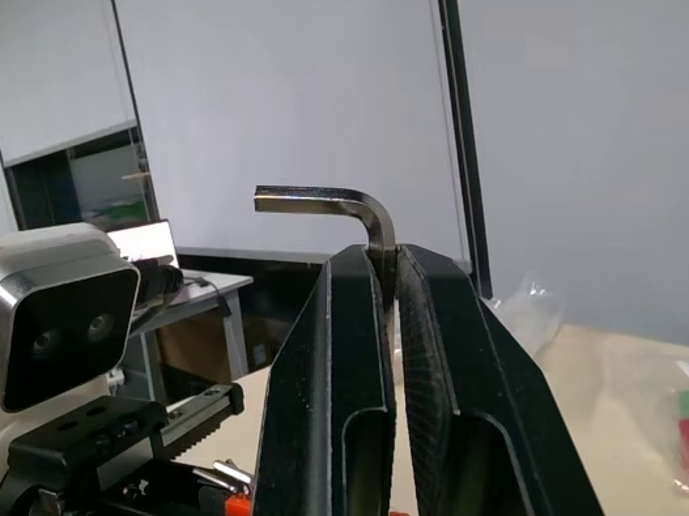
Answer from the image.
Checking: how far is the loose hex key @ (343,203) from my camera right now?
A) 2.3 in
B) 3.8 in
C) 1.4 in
B
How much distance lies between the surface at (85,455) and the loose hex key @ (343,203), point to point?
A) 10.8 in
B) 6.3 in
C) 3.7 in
C
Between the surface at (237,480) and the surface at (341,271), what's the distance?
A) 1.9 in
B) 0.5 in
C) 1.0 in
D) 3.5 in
D
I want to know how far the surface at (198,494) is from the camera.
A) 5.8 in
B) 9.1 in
A
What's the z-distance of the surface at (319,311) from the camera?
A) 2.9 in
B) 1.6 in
A
